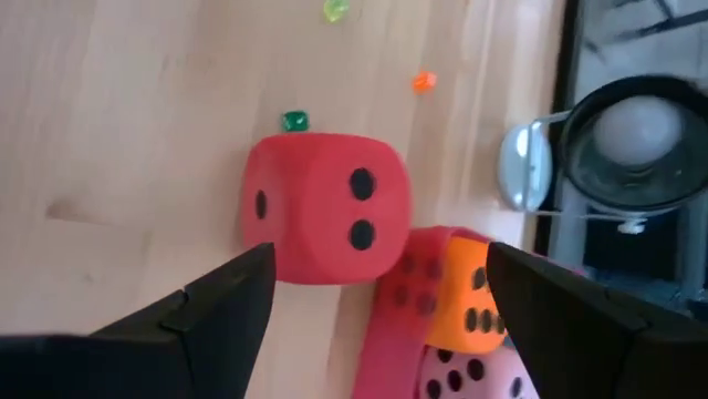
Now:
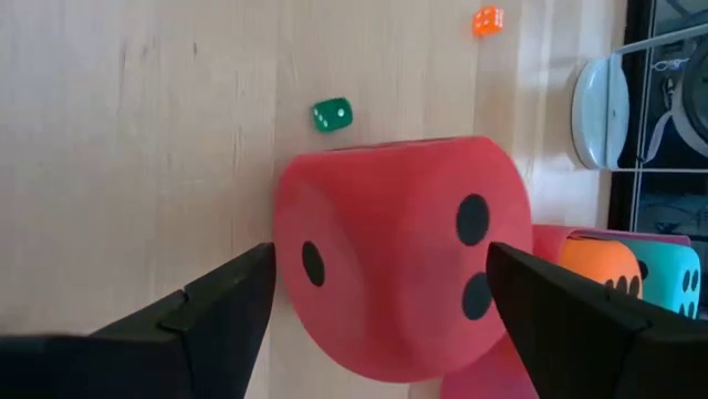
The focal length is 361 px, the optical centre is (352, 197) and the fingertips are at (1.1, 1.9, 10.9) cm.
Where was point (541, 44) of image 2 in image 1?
[472, 107]
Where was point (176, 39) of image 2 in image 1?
[199, 57]
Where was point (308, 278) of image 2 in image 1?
[255, 213]
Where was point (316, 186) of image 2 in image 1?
[270, 151]
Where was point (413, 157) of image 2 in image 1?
[327, 139]
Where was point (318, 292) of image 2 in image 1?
[260, 222]
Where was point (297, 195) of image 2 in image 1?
[259, 161]
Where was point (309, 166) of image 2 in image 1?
[268, 142]
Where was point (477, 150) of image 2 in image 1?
[370, 143]
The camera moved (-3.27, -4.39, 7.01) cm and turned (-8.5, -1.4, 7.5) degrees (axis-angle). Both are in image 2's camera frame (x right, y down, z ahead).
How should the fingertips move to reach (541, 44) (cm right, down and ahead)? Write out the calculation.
In image 1: (472, 107)
Lens distortion: small
Corrected for the turn = (472, 107) rotated by (8.5, 1.4, -7.5) degrees = (471, 30)
Disparity in x = 471 − 541 = -70 px
Pixels from centre = 471 − 352 = 119 px
Depth = (focal length × move right − pixels from centre × move ahead) / disparity = (361 × (-3.27) − 119 × 7.01) / (-70) = (-1180.47 − 834.19) / (-70) = -2014.66 / (-70) = 28.8 cm
Right of the camera ≈ 15.3 cm
Down from the camera ≈ -12.3 cm
From the fingertips = (right, down, depth) − fingertips = (15.3, -12.3, 28.8) − (1.1, 1.9, 10.9) = (14.2, -14.2, 17.9) cm
Would the fingertips close on that exact spot? no
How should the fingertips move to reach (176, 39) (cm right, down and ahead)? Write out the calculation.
In image 1: (199, 57)
Lens distortion: small
Corrected for the turn = (199, 57) rotated by (8.5, 1.4, -7.5) degrees = (178, 16)
Disparity in y = 16 − 39 = -23 px
Pixels from centre = 16 − 197 = -181 px
Depth = (focal length × move down − pixels from centre × move ahead) / disparity = (361 × (-4.39) − (-181) × 7.01) / (-23) = (-1584.79 − (-1268.81)) / (-23) = -315.98 / (-23) = 13.7 cm
Right of the camera = (x − centre x) × depth / focal length = (176 − 352) × 13.7 / 361 = -6.7 cm
Down from the camera = (y − centre y) × depth / focal length = (39 − 197) × 13.7 / 361 = -6.0 cm
From the fingertips = (right, down, depth) − fingertips = (-6.7, -6.0, 13.7) − (1.1, 1.9, 10.9) = (-7.8, -7.9, 2.8) cm
Would the fingertips close on that exact spot? no
